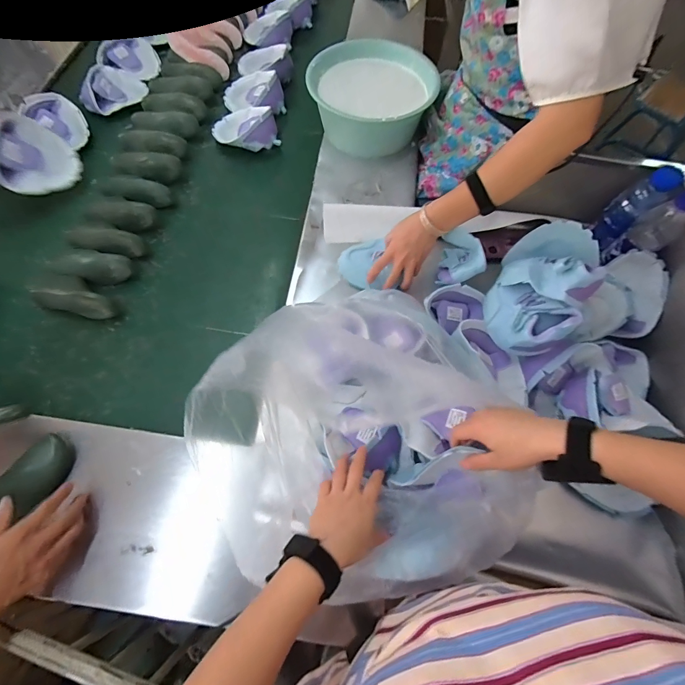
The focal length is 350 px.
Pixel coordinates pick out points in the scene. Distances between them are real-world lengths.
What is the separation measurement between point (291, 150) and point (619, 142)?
67.35 inches

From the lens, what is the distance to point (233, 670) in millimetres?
284

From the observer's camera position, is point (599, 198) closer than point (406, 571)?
No

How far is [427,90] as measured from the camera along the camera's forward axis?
844 millimetres

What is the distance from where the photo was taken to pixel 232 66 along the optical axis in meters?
1.04

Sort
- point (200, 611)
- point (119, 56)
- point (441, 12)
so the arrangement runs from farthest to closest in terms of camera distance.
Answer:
point (441, 12) → point (119, 56) → point (200, 611)

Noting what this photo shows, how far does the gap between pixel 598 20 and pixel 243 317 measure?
2.220ft

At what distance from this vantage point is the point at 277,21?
1032 mm

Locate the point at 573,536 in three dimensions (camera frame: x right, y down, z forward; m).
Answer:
(0.358, 0.301, 0.544)

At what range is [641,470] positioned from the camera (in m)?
0.31

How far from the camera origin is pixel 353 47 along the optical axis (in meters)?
0.87

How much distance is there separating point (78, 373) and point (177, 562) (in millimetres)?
383

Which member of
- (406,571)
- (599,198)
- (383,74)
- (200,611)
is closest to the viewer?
(406,571)

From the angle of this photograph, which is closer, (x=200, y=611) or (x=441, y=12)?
(x=200, y=611)

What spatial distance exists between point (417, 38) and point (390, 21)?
0.12m

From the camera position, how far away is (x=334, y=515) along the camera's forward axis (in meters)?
0.40

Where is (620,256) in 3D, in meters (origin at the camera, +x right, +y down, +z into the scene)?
(0.501, -0.155, 0.632)

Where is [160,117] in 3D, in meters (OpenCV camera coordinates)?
(-0.448, -0.551, 0.863)

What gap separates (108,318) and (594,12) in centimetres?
88.7

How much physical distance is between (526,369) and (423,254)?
268 mm

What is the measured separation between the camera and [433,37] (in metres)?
1.25

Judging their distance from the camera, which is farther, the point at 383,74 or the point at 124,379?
the point at 383,74

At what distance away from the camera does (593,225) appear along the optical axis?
732mm
